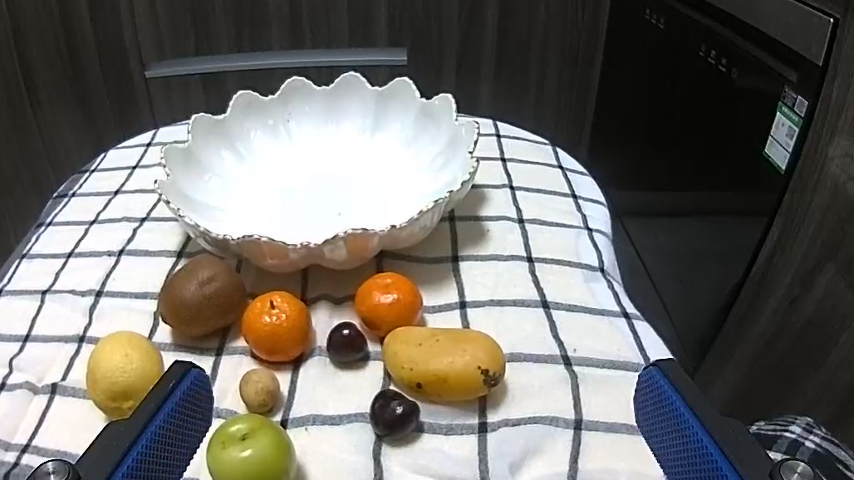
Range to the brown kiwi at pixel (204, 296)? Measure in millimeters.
I'd say 317 mm.
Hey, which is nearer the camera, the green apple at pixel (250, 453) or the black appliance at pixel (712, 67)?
That's the green apple.
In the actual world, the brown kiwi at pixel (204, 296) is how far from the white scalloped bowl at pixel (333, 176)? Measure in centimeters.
Close to 21.5 cm.
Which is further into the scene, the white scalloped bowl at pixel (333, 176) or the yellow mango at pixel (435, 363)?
The white scalloped bowl is the more distant one.
